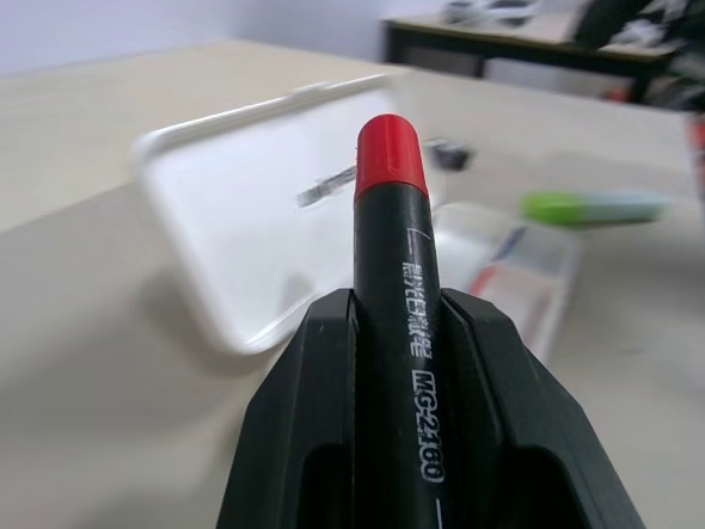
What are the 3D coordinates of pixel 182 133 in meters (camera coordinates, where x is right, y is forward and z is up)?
(-0.062, 0.173, 0.048)

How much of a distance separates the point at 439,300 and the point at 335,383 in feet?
0.118

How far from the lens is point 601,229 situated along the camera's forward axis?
0.314m

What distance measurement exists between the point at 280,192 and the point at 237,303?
0.164ft

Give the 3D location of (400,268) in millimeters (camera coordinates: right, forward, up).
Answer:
(10, 93, -1)

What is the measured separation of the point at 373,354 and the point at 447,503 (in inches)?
0.99

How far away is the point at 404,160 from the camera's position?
0.119m

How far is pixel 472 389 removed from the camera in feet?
0.215

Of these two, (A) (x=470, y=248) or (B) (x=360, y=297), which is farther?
(A) (x=470, y=248)

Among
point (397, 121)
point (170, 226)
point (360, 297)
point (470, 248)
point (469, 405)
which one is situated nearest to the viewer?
point (469, 405)

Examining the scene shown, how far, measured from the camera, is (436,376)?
74 millimetres

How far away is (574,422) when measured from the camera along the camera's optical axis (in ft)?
0.195

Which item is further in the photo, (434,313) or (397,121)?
(397,121)

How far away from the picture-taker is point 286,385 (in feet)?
0.211

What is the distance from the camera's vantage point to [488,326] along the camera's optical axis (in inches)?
2.91

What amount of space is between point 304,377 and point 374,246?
43 millimetres

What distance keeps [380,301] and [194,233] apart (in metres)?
0.111

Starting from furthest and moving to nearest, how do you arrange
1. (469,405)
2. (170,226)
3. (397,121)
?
(170,226), (397,121), (469,405)

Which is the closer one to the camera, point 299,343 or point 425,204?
point 299,343

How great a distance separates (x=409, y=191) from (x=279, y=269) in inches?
3.74

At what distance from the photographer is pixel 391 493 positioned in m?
0.062

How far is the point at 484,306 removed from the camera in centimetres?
8.6

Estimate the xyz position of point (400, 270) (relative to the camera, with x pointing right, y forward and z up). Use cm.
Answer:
(0.9, 9.2, -0.1)
